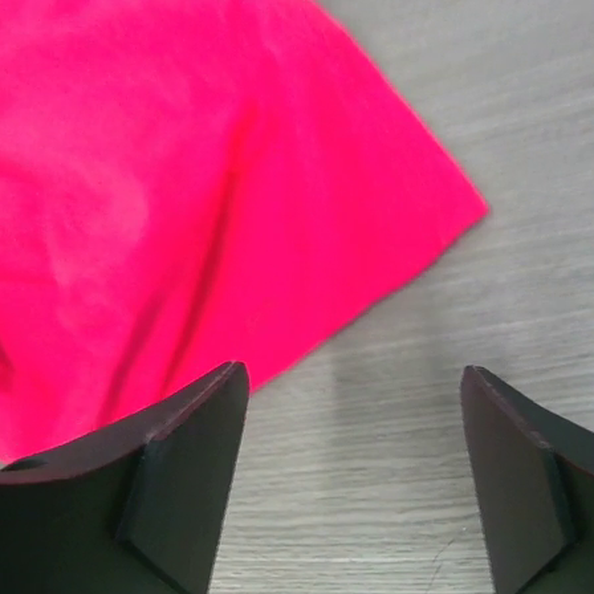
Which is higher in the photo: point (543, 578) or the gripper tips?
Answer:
The gripper tips
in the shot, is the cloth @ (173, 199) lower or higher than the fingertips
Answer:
Higher
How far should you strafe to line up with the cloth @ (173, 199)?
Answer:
Left: 0.087 metres
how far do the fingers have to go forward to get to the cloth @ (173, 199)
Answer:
0.120 metres
